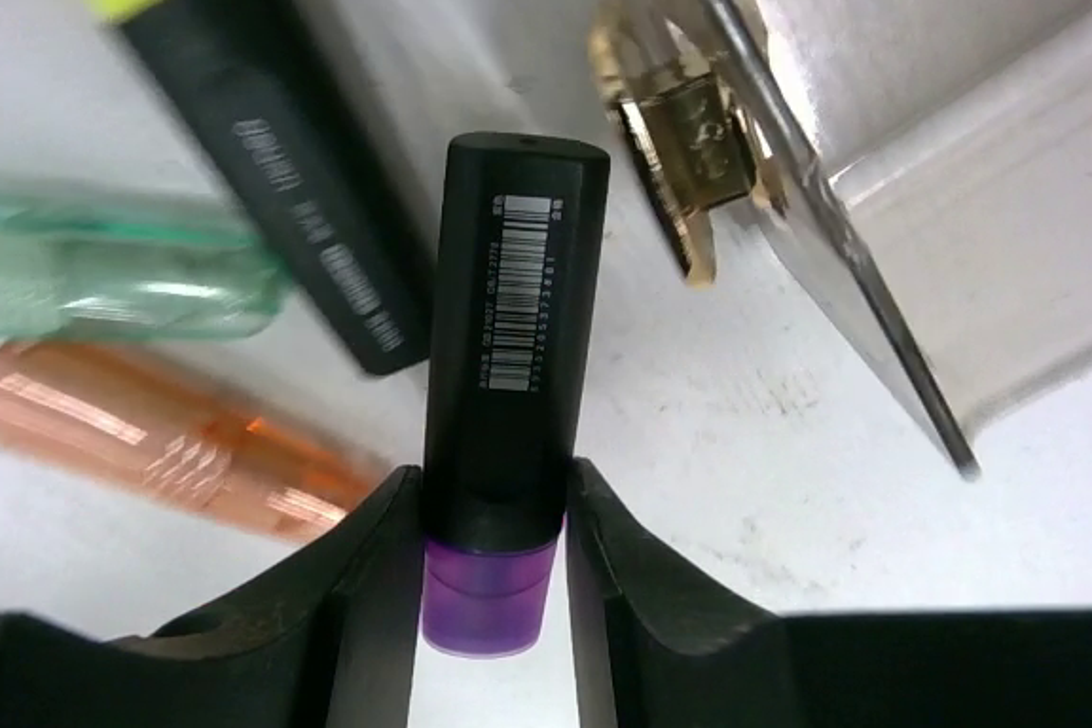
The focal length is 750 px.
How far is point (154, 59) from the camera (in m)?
0.109
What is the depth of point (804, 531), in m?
0.191
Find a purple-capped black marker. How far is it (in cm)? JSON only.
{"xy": [522, 232], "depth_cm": 10.8}
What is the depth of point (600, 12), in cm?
12.3
